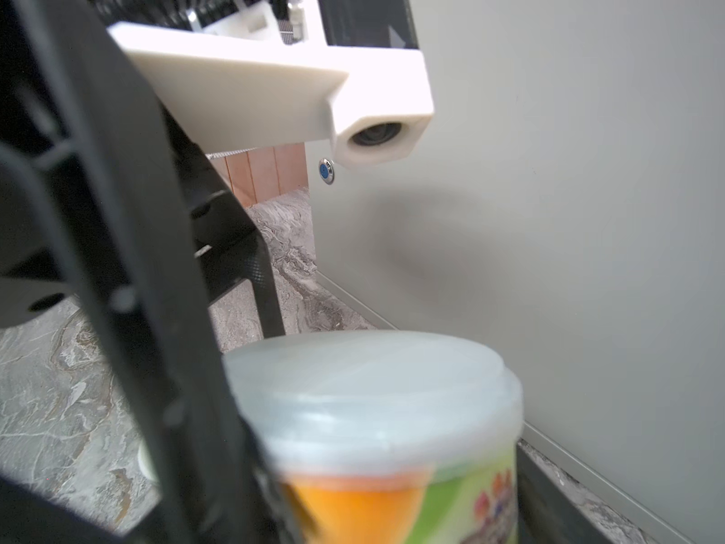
Of the spot at x=11, y=424 and the spot at x=549, y=94, the lower depth value goes to the spot at x=549, y=94.
Measured point to point, the spot at x=11, y=424 and the spot at x=549, y=94 are 52.6 centimetres apart.
The z-distance from the camera to the spot at x=698, y=146 is 14.1 centimetres.
The direct distance between the spot at x=176, y=53 and the spot at x=698, y=146 works out to 21.0 centimetres.
The spot at x=585, y=131 and the spot at x=498, y=26 are 7.7 centimetres apart.
From where the picture was taken, the spot at x=498, y=26 is about 17.9 centimetres away.
From the look of it, the spot at x=345, y=50 is 8.5 centimetres from the camera.
